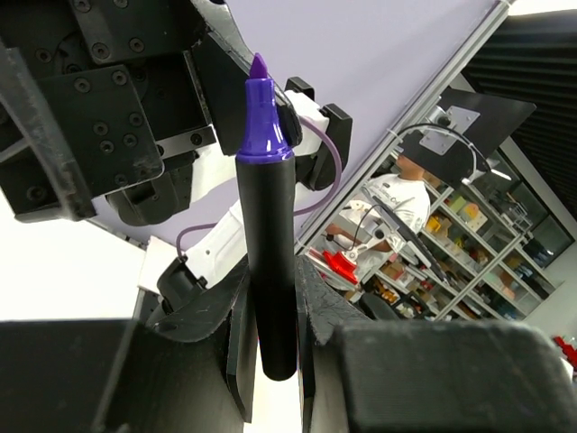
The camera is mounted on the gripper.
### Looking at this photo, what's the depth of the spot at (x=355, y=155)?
0.817 m

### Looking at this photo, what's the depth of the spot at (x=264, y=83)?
0.090 m

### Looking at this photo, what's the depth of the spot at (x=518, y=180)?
4.727 m

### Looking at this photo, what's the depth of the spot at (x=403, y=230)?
0.749 m

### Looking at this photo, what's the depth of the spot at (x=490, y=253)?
4.830 m

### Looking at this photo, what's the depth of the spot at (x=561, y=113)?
3.363 m

